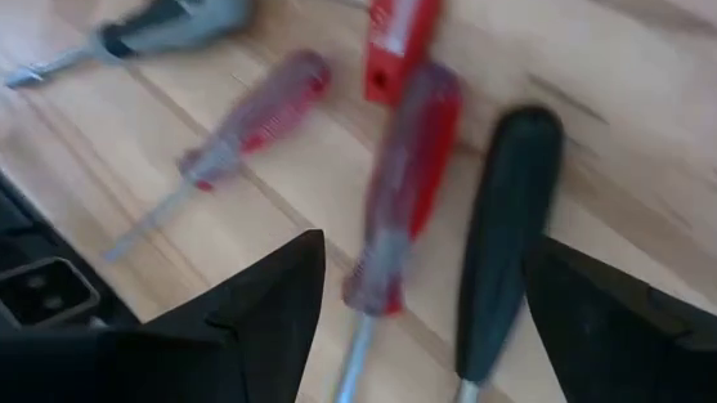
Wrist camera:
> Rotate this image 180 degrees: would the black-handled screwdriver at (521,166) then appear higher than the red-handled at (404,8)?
yes
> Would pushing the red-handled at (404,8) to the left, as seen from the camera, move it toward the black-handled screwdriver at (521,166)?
no
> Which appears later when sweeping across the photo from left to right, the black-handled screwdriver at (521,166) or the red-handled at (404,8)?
the black-handled screwdriver
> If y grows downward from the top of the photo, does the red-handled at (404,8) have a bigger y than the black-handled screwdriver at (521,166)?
no
